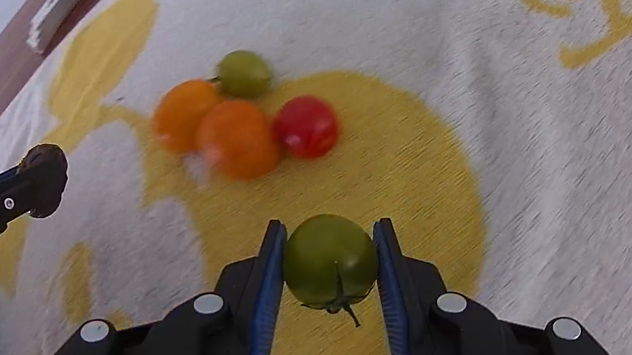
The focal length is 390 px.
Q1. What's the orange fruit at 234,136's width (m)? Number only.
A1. 0.04

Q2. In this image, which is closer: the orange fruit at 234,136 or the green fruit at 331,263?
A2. green fruit

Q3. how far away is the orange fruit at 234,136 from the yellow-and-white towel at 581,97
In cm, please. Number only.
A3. 16

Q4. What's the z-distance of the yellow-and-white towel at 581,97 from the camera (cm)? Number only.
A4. 15

